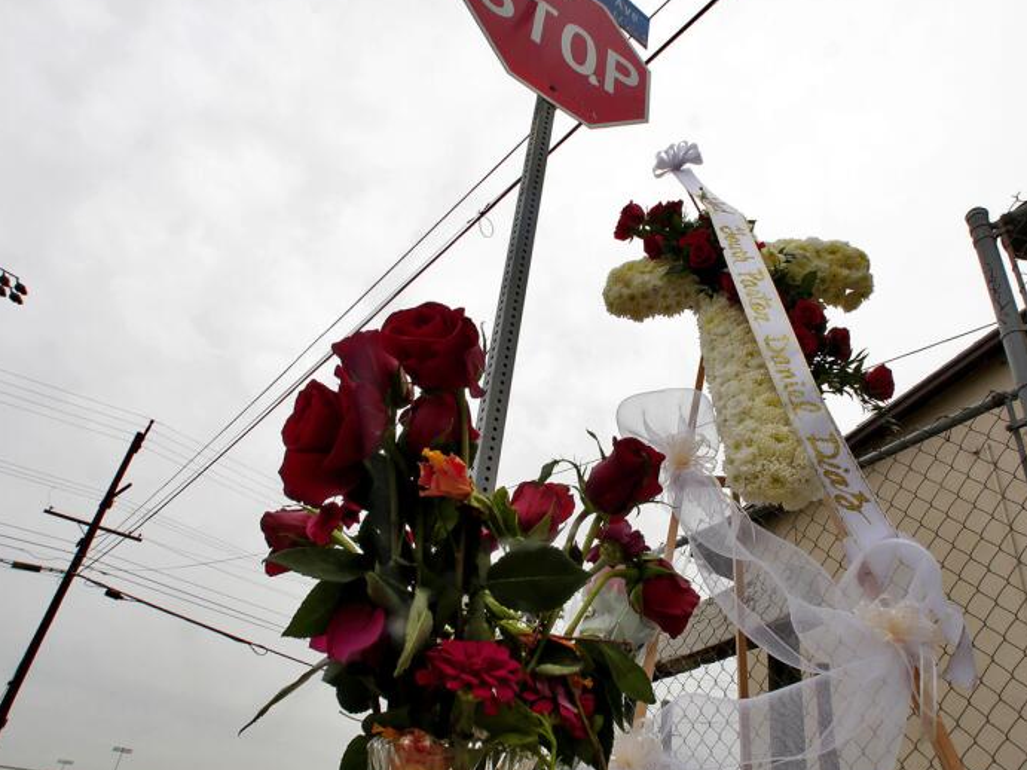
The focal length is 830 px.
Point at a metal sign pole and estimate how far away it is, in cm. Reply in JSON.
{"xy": [514, 298], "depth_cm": 258.2}
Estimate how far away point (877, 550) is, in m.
2.798
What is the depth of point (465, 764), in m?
1.508
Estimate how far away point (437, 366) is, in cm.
164.0
